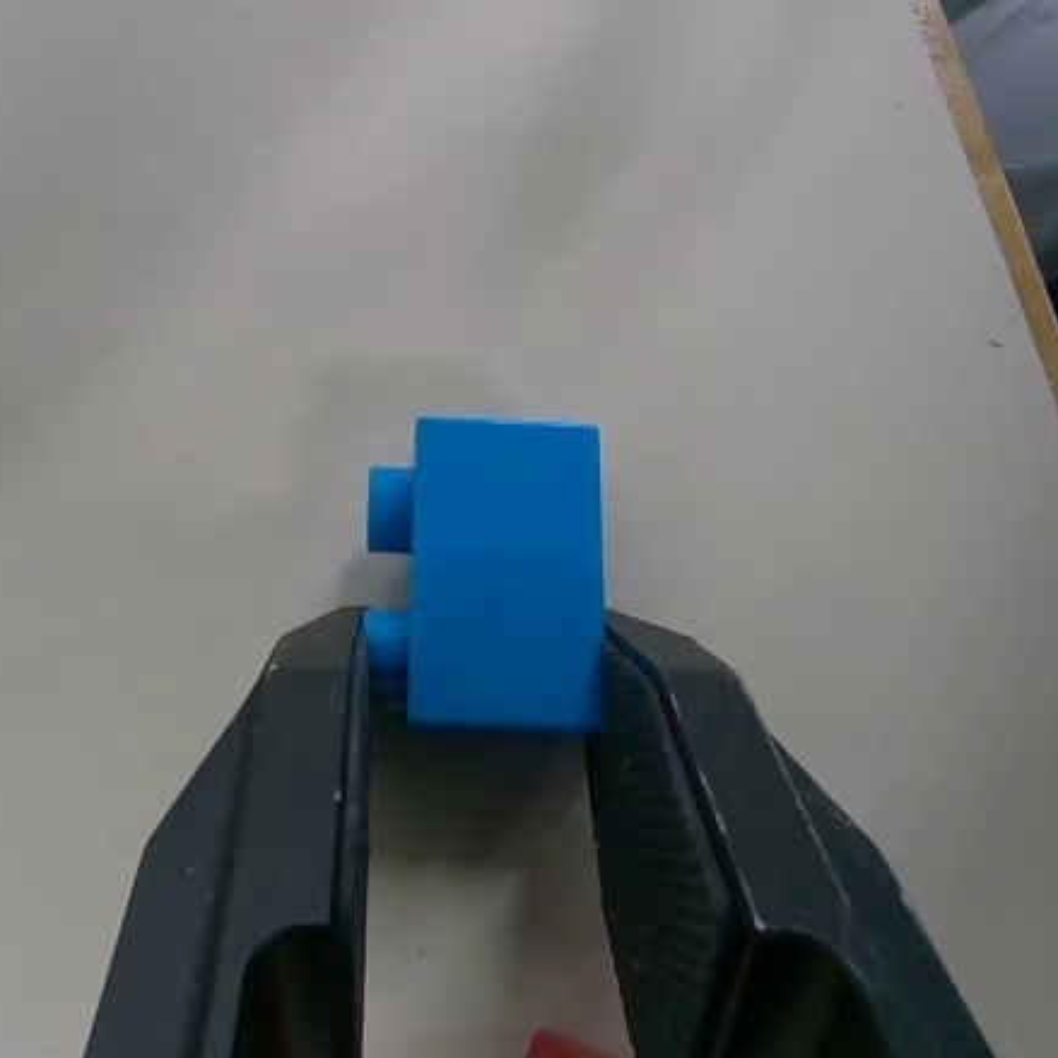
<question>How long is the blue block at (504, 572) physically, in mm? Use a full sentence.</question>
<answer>In the real world, the longest dimension of the blue block at (504, 572) is about 29 mm.</answer>
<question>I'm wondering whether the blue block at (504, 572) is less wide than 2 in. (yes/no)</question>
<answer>Yes</answer>
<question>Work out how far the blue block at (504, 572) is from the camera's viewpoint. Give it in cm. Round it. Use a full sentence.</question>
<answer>The blue block at (504, 572) lies at roughly 9 cm from the camera.</answer>
